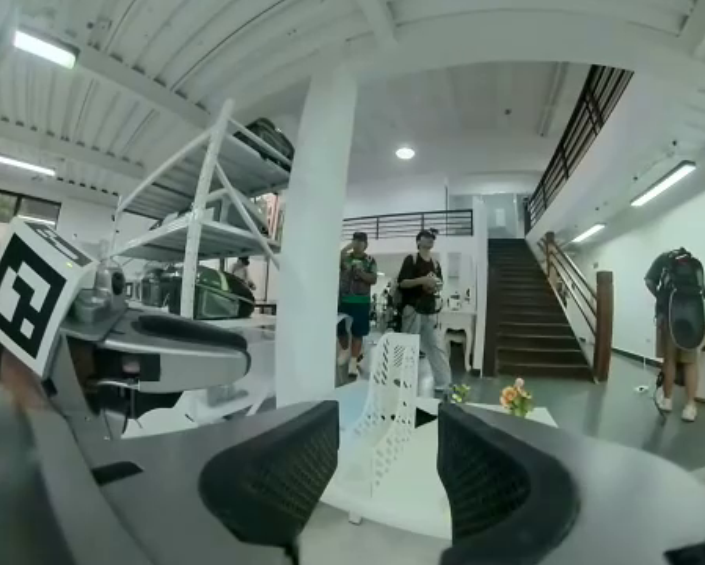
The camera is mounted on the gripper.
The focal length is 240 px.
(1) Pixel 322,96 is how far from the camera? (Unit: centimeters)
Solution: 124.4 centimeters
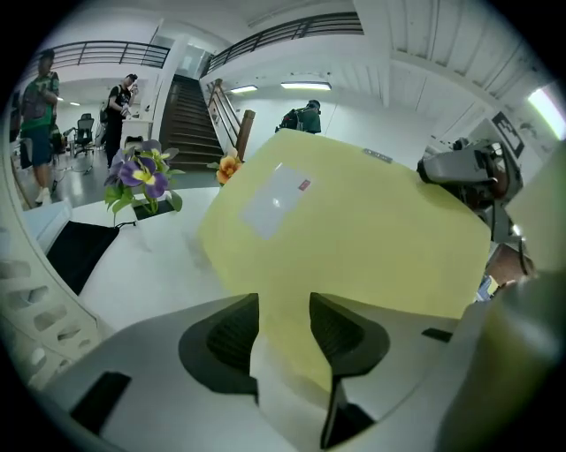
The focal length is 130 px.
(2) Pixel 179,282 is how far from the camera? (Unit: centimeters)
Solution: 15.5 centimeters
